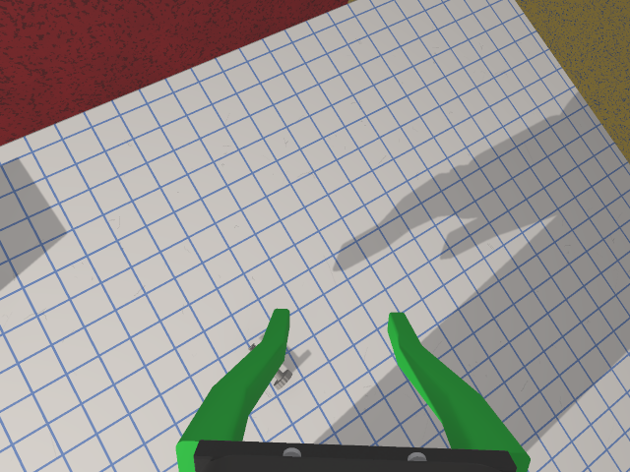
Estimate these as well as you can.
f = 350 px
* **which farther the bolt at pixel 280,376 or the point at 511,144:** The point at 511,144
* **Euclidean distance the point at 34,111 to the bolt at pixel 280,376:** 396 mm
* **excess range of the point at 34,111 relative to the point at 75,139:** 161 mm
